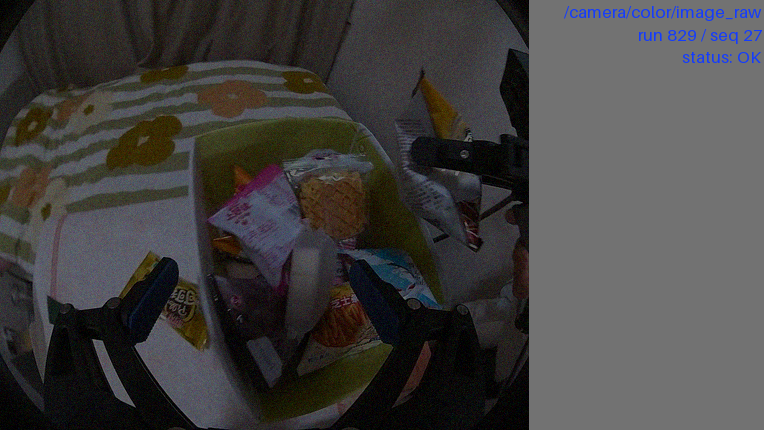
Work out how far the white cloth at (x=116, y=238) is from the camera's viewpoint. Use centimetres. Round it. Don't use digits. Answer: Twenty-six centimetres
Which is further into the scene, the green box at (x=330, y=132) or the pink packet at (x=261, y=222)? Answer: The green box
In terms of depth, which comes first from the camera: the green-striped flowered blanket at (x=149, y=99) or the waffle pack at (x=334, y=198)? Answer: The waffle pack
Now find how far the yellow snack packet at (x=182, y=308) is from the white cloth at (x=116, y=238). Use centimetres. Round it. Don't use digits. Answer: Seventeen centimetres
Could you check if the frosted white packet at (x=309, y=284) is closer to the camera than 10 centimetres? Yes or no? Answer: No
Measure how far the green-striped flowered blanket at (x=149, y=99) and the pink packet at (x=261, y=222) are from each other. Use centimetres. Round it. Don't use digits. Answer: Eighty-seven centimetres
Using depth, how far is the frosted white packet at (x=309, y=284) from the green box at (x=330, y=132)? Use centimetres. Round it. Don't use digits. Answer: Twenty-three centimetres
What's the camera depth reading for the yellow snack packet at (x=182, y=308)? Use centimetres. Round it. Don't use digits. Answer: Twenty-one centimetres
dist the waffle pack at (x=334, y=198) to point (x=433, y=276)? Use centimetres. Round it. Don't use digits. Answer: Seventeen centimetres
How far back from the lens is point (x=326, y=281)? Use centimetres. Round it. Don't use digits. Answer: Seventeen centimetres
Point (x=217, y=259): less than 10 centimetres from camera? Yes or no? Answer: No
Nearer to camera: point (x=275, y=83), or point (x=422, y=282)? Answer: Point (x=422, y=282)
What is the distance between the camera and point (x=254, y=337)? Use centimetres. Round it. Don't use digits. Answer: Fifteen centimetres
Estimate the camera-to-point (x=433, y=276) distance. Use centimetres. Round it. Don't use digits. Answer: Eighteen centimetres
